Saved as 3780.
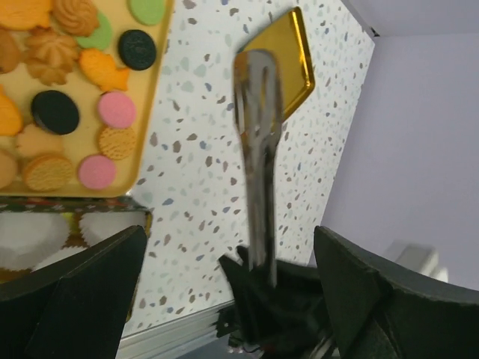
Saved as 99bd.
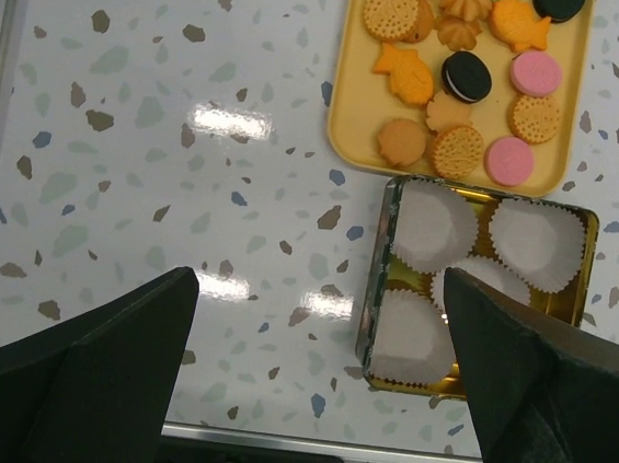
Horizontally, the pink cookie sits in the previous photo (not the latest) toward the left.
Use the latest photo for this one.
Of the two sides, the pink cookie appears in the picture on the right.
